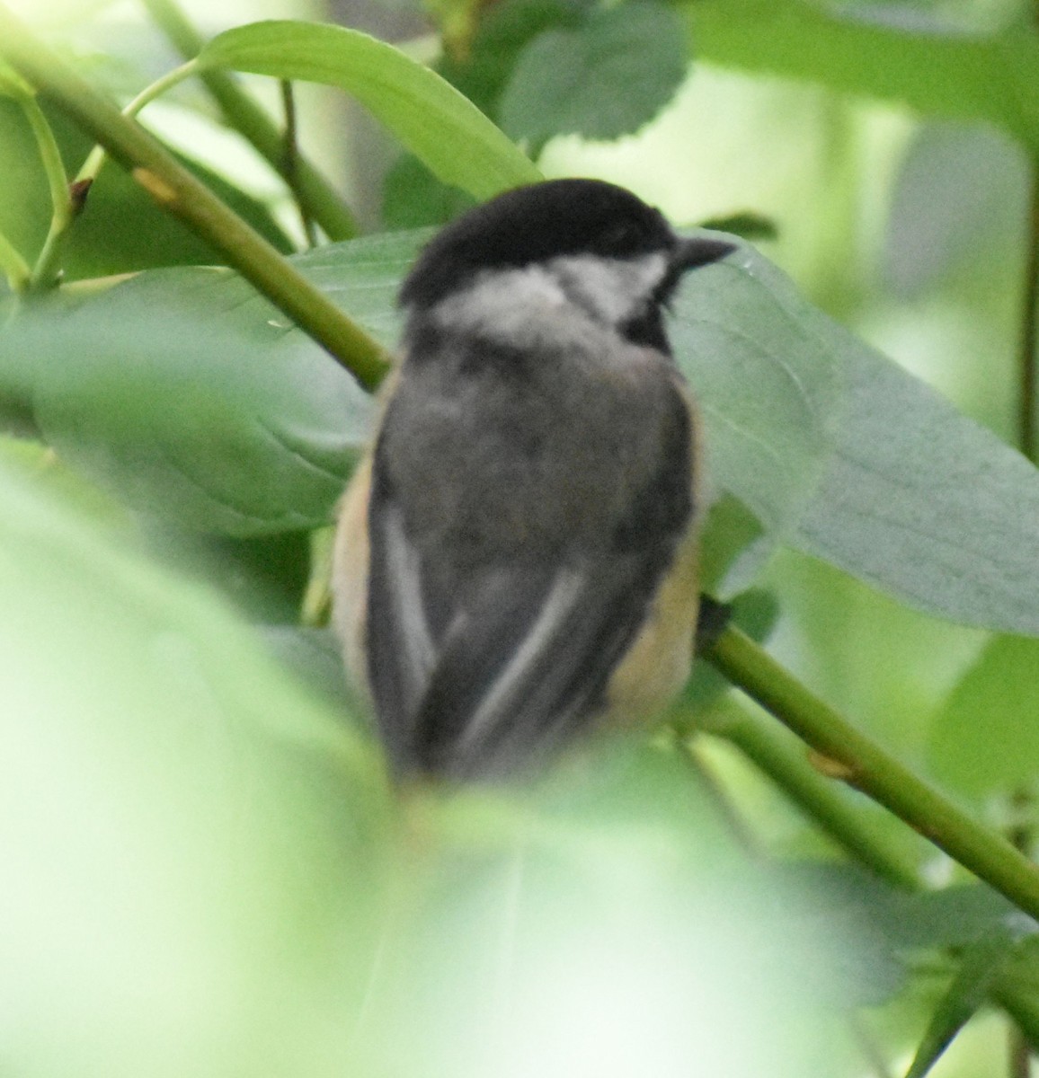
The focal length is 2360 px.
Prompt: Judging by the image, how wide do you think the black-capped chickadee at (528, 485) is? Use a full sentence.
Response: The breadth of the black-capped chickadee at (528, 485) is about 4.6 cm.

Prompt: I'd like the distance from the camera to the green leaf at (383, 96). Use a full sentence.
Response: From where the picture was taken, the green leaf at (383, 96) is about 27.2 cm away.

